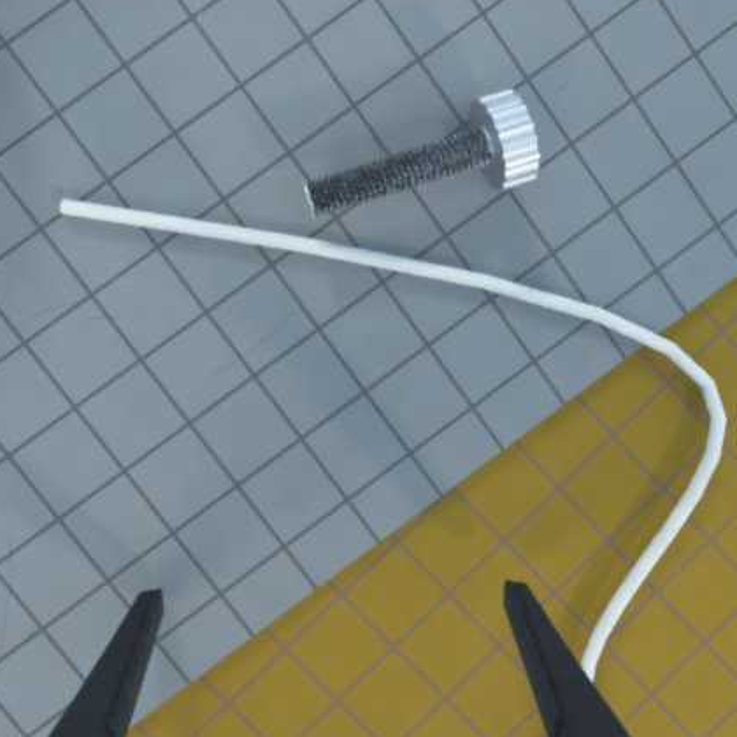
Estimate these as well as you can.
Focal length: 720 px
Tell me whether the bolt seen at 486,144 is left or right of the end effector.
Right.
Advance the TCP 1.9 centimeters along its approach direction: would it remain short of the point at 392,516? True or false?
False.
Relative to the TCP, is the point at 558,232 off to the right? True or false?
True.
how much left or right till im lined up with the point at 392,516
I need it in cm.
Right: 1.3 centimeters.
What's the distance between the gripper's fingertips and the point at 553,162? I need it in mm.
Approx. 103 millimeters.
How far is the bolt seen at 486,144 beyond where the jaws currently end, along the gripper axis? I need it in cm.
Approx. 1.2 centimeters.
